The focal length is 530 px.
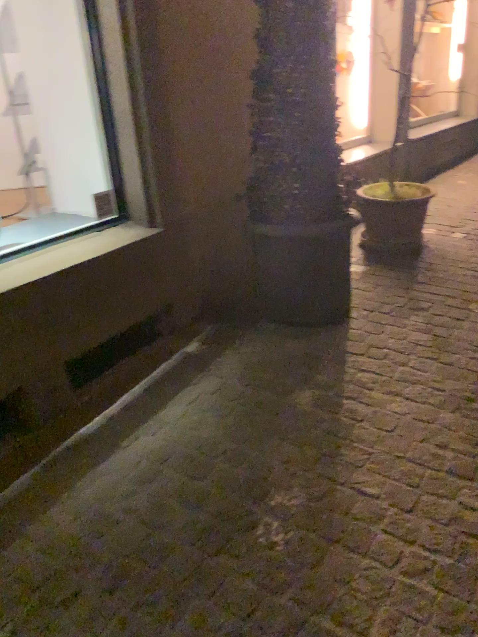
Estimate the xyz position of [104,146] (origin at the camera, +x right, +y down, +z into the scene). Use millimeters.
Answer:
(-595, -736, 2354)

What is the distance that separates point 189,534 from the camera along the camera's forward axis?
5.16 ft

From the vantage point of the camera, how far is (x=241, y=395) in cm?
218

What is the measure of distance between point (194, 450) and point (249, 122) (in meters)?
1.74

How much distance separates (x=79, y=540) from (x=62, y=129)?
191 centimetres

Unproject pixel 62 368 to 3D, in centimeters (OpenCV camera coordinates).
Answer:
(-71, 23, 212)

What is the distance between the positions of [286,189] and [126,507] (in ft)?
5.08

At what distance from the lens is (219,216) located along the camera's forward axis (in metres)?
2.85

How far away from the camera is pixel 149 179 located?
7.86 ft

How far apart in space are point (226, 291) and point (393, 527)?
5.55ft

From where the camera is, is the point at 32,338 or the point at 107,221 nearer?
the point at 32,338

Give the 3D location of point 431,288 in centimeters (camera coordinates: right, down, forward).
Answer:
(107, -13, 293)

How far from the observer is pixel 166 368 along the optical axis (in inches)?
94.4

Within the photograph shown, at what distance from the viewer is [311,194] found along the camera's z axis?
245 cm

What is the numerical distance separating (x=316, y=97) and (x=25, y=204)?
208 centimetres

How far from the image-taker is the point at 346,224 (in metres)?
2.59

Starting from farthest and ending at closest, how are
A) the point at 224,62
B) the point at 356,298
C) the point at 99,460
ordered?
the point at 356,298
the point at 224,62
the point at 99,460

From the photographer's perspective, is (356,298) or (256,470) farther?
(356,298)

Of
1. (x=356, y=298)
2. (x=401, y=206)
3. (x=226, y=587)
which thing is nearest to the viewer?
(x=226, y=587)

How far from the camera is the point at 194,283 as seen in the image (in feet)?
9.16

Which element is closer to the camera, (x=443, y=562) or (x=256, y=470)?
(x=443, y=562)

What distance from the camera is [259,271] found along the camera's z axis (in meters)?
2.67

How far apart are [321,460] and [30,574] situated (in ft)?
3.16
